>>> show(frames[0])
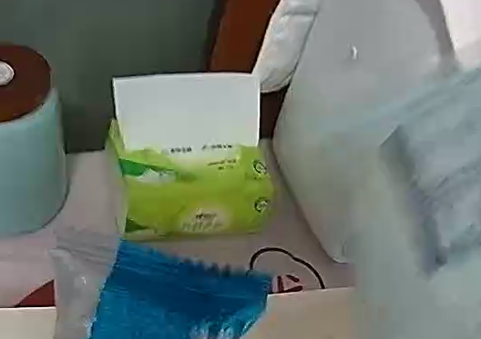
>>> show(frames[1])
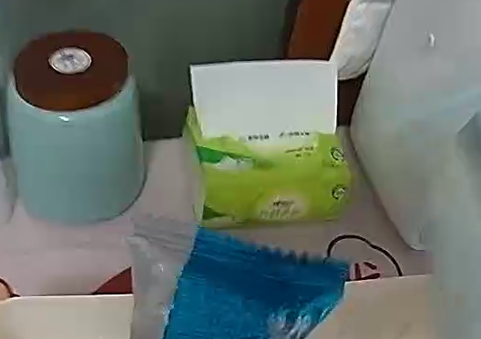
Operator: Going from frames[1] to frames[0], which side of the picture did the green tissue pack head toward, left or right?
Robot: left
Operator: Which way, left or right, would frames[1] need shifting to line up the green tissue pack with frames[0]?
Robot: left
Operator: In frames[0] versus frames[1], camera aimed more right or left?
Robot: right
